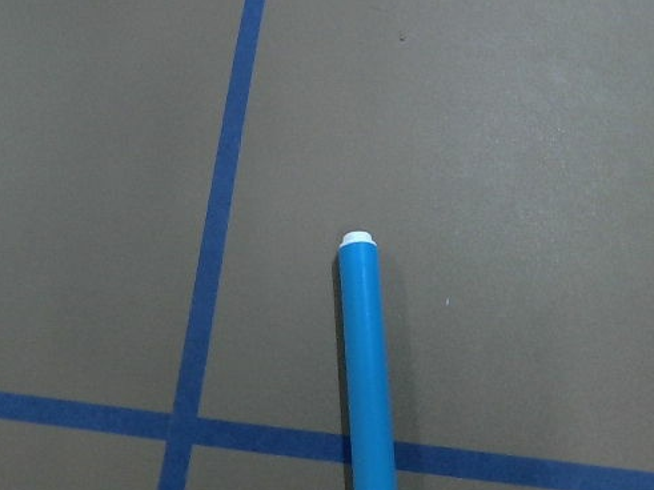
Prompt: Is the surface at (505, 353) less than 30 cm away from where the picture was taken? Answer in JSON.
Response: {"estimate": true}

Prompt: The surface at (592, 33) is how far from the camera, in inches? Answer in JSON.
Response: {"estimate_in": 11.3}

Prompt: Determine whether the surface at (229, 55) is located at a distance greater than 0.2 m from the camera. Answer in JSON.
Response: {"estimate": true}

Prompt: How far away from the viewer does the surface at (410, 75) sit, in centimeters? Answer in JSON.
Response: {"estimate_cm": 28.3}

